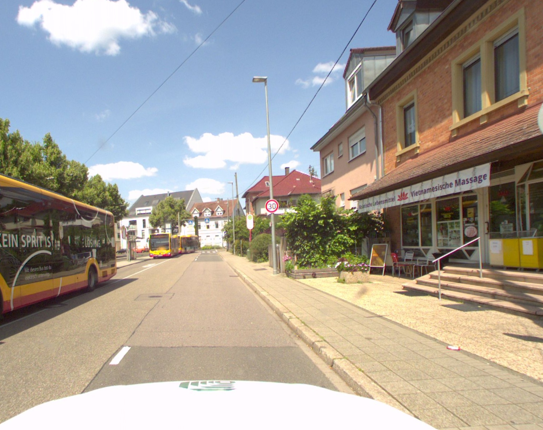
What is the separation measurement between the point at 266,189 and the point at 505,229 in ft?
140

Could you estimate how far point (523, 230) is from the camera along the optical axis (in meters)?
9.02

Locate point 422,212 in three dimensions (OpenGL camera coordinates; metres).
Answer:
(5.05, 0.00, -13.42)

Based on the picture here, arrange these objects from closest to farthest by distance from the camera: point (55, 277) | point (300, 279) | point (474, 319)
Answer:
point (474, 319), point (55, 277), point (300, 279)

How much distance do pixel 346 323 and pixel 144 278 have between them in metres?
12.7

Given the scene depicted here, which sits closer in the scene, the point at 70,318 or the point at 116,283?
the point at 70,318

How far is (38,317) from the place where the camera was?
7019 millimetres

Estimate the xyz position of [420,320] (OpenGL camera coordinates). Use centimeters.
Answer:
(251, -183, -649)

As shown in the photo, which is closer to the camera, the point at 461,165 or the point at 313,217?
the point at 461,165

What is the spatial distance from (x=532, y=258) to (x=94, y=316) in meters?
9.49

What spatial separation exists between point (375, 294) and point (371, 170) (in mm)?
8940

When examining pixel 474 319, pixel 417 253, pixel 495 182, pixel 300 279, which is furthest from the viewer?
pixel 417 253

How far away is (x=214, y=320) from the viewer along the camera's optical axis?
23.1 ft

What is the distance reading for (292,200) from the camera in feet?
150

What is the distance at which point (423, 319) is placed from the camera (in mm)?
6586

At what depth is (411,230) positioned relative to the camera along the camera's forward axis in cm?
1422

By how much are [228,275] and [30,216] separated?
11371mm

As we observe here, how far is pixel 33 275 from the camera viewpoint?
7.29m

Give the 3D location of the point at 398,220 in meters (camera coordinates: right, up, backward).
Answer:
(4.83, -0.28, -15.11)

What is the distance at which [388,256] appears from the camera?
14.1 meters

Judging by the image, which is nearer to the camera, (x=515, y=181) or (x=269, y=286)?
(x=515, y=181)

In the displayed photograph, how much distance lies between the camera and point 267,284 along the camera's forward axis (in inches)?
492

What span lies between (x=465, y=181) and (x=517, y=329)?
4358 millimetres
